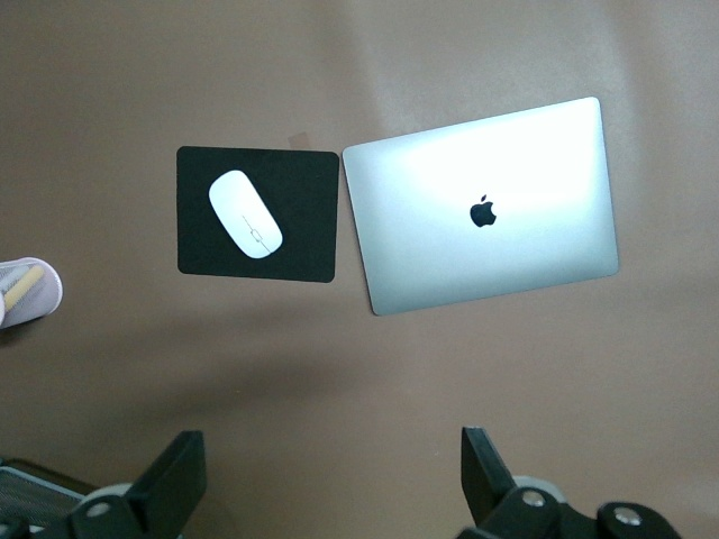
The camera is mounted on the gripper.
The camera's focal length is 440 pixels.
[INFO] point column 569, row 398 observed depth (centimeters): 55.6
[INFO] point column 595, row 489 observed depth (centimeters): 57.1
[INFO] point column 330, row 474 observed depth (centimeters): 59.5
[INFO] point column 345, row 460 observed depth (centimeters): 59.1
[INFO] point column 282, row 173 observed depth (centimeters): 53.9
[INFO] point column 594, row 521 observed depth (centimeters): 10.1
